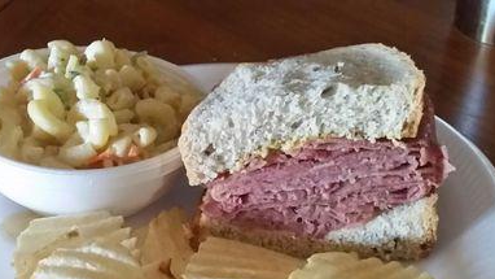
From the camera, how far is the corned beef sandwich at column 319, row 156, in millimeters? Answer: About 496 mm.
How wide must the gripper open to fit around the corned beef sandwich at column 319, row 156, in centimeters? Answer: Around 10.3 cm across.
